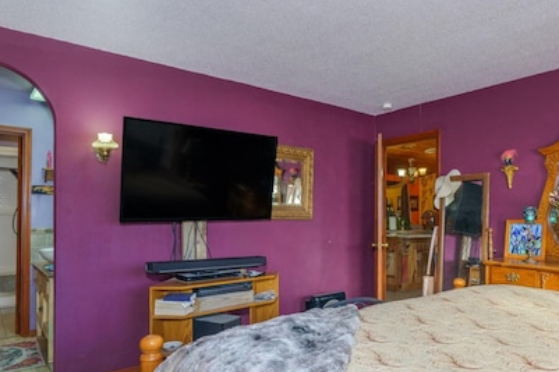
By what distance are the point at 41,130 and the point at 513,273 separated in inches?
186

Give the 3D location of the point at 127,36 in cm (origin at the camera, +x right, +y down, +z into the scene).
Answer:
(-103, -102, 298)

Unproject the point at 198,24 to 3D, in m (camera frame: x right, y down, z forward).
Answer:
(-0.50, -1.03, 2.72)

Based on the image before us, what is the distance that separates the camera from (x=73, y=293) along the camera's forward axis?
307 centimetres

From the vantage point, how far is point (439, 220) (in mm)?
3999

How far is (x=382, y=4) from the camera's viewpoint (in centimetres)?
234

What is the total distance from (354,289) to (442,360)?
356cm

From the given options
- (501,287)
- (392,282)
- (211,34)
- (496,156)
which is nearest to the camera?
(501,287)

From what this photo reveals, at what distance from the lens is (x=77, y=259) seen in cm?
310

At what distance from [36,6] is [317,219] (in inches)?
115

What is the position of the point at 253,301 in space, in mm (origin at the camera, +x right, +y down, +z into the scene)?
(-202, 952, 3316)

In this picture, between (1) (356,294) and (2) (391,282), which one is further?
(2) (391,282)

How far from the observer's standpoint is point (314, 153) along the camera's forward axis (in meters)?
4.38

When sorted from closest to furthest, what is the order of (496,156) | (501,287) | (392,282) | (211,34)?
(501,287), (211,34), (496,156), (392,282)

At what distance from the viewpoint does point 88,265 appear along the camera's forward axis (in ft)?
10.3

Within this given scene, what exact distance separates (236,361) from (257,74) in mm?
2865

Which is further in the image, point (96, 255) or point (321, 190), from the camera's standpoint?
point (321, 190)

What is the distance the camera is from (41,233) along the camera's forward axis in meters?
4.53

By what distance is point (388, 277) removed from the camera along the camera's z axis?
639 centimetres

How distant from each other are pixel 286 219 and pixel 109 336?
1.86 m

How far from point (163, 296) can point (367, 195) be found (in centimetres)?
272

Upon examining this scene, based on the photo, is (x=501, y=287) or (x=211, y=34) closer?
(x=501, y=287)

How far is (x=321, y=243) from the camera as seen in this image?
14.4 feet
